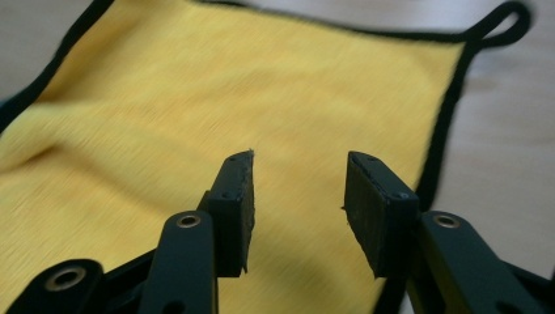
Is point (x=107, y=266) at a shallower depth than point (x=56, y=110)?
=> Yes
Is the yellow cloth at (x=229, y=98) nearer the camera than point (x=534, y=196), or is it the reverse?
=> Point (x=534, y=196)
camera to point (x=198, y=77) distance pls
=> 22.0 cm
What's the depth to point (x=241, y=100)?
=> 20.2 cm
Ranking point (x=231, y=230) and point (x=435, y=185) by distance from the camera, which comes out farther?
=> Point (x=435, y=185)
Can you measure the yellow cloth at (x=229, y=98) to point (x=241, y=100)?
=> 0.9 cm
